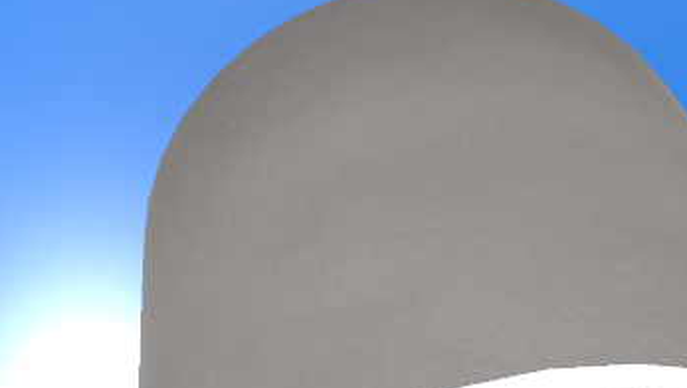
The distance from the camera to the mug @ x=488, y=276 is 13.0 cm.
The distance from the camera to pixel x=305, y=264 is 14.2 cm.
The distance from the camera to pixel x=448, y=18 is 18.3 cm.
